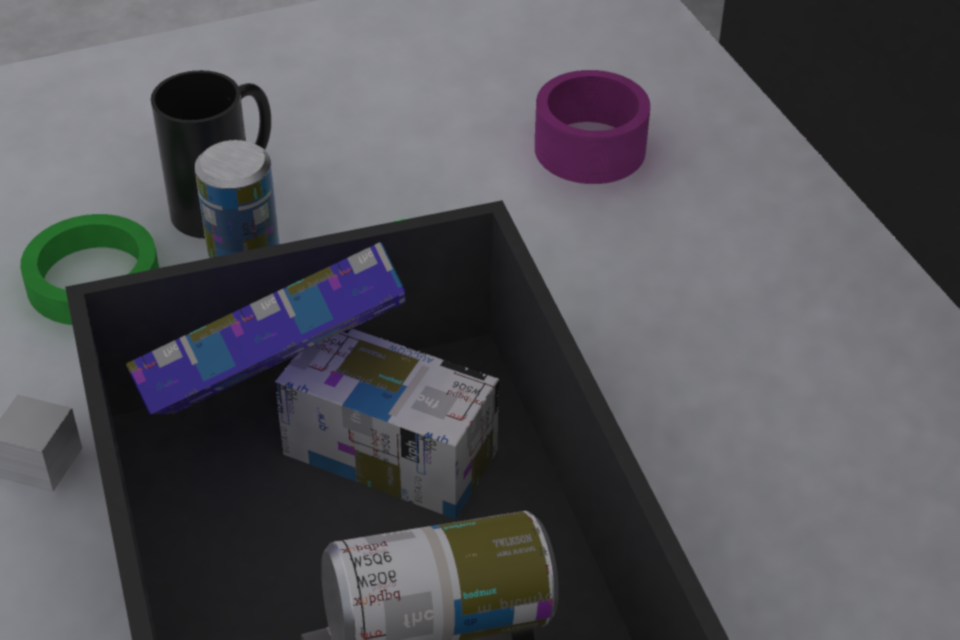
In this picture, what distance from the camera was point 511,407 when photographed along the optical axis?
110.1 centimetres

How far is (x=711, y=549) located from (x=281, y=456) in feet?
0.972

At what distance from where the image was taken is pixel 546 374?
1025mm

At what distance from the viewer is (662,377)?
3.699 ft

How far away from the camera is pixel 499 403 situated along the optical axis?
1.104m

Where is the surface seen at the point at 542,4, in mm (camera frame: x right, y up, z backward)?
(59, 300, -1481)

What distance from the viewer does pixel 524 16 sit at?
4.811 ft

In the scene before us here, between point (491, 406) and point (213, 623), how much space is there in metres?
0.224

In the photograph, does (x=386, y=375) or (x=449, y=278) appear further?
(x=449, y=278)

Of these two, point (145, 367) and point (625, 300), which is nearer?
point (145, 367)

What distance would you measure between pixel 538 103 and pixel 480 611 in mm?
552

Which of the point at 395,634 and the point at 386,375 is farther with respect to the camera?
the point at 386,375

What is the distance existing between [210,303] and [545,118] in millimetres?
357

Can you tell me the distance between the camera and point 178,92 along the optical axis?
3.957 feet

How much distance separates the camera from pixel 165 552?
3.301 ft

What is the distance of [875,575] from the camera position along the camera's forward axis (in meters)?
1.002

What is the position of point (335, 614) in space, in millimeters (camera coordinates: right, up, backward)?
(-79, -162, -856)
